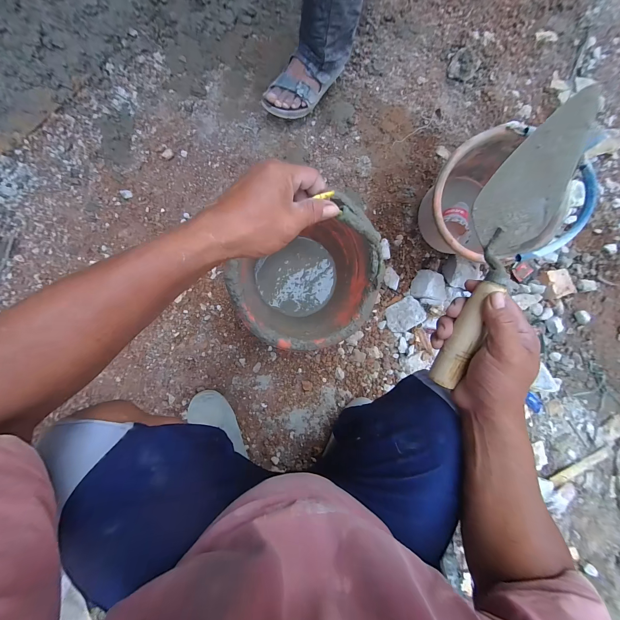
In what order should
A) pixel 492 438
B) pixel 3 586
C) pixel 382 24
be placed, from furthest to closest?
pixel 382 24, pixel 492 438, pixel 3 586

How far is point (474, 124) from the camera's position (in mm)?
746

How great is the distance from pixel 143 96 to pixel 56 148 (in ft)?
0.846

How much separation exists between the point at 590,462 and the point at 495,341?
95.4 cm

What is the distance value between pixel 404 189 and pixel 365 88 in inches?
11.28

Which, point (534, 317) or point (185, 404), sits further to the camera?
point (534, 317)

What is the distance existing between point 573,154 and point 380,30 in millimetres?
791

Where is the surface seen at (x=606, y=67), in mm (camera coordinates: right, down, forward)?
(984, -803, 872)

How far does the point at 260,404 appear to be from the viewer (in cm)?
66.2

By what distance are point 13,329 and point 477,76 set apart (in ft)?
3.710

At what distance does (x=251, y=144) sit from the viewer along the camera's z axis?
678 millimetres

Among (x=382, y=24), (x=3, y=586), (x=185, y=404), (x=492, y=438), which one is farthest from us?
(x=382, y=24)

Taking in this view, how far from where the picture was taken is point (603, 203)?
804mm

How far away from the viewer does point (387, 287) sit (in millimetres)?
696

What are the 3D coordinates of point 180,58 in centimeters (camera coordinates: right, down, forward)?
(-34.5, -66.6, 69.8)

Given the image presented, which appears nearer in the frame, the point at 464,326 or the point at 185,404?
the point at 464,326

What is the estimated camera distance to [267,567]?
21.4 centimetres

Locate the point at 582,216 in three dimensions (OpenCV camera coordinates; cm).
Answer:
(55.4, -18.9, 53.4)

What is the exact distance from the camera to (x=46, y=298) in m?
0.197

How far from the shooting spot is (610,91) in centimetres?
87.7

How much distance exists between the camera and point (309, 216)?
26.2 centimetres

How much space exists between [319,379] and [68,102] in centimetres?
95.8

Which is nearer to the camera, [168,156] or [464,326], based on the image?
[464,326]
